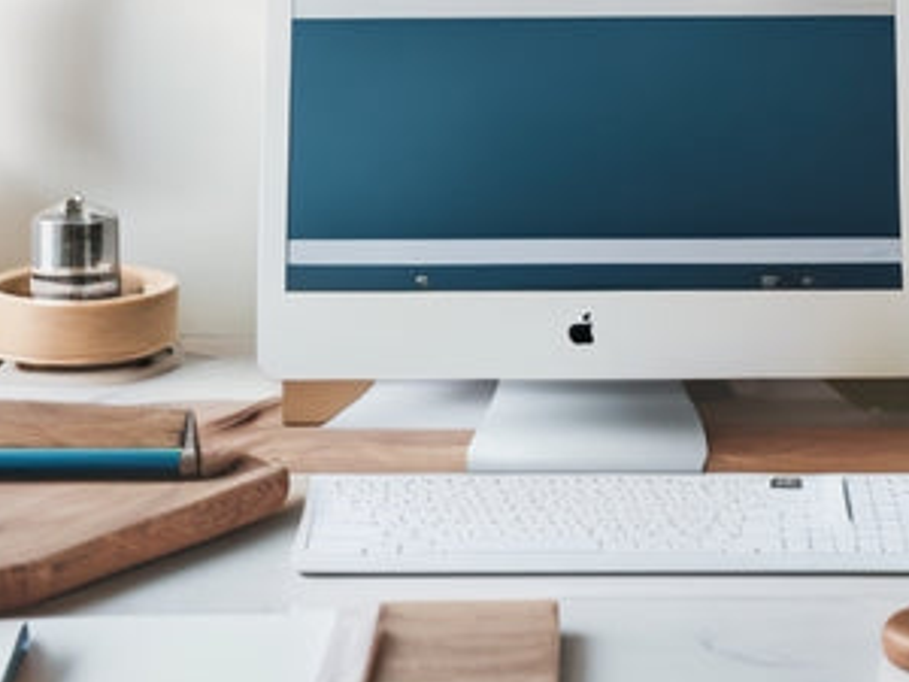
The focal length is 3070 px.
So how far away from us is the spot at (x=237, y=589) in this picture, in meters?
2.01
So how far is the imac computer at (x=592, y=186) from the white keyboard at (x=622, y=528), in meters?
0.35
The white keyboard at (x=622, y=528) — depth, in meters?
2.08
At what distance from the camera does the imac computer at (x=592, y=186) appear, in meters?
2.34
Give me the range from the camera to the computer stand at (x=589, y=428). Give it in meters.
2.31
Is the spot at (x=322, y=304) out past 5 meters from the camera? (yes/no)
no
